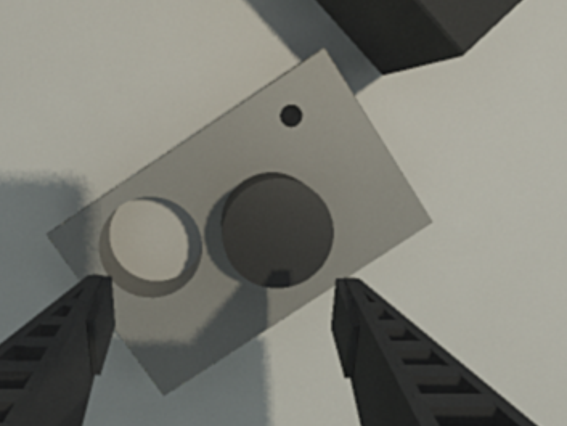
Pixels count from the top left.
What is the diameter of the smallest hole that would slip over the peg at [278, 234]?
3.8 cm
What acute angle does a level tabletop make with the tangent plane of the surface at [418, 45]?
90°
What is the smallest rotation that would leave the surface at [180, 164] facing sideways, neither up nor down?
90°
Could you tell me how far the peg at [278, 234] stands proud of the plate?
2.3 cm
